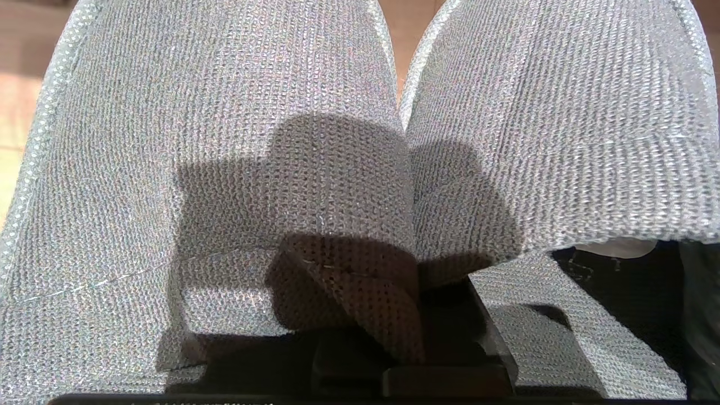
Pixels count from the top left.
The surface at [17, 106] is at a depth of 586 mm.
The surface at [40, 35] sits 593 mm from the camera.
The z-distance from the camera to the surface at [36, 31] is 594 mm.
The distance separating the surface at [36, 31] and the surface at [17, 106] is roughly 128 mm.
